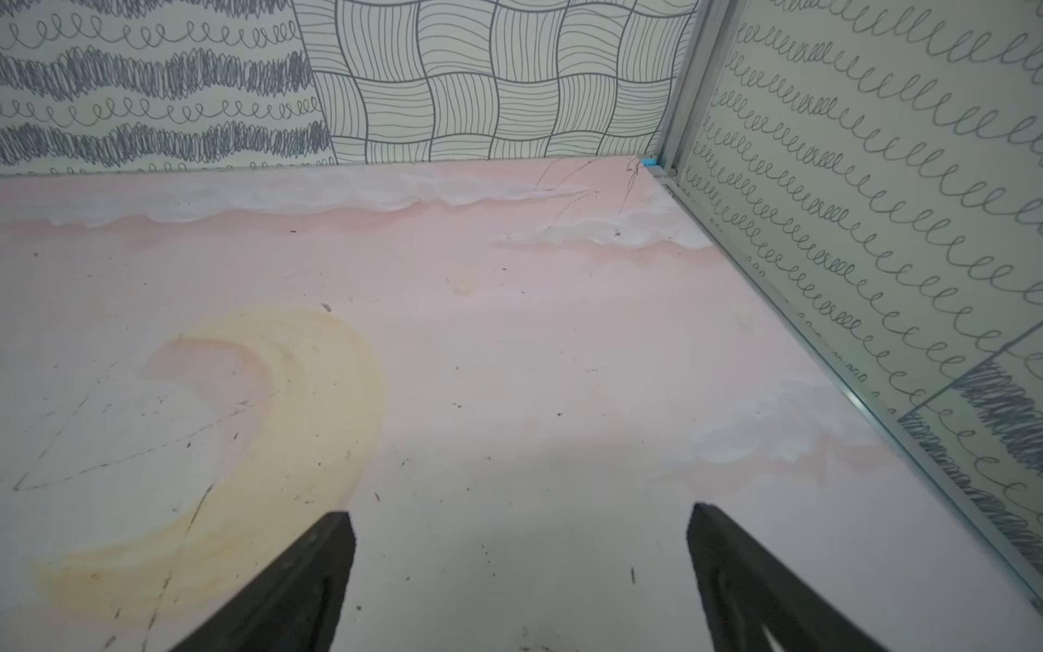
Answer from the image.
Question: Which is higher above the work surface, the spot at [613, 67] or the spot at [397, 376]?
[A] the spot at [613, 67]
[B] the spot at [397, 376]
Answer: A

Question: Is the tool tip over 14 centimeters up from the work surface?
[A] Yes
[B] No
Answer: B

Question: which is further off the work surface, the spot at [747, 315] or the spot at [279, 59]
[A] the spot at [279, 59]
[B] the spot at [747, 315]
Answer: A

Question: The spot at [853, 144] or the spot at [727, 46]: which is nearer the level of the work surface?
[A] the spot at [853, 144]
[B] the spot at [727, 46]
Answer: A

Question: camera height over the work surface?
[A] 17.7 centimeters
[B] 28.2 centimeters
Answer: A

